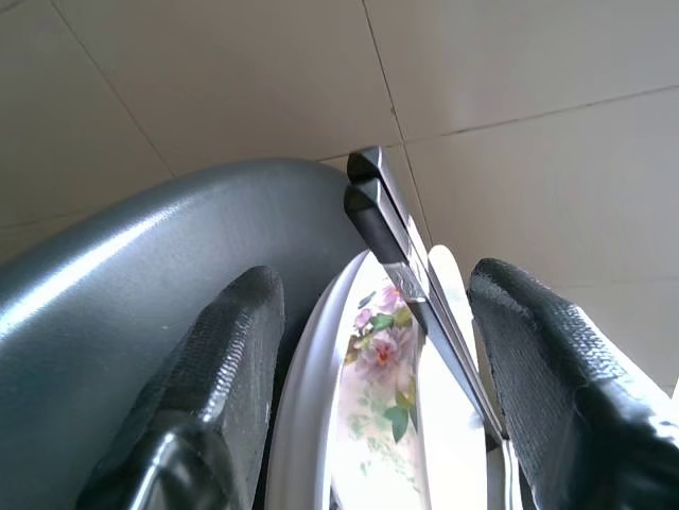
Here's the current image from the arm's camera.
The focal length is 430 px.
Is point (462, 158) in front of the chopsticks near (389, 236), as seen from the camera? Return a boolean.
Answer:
False
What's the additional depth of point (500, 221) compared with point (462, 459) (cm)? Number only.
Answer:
16.6
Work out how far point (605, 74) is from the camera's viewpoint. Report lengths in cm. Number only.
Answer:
29.9
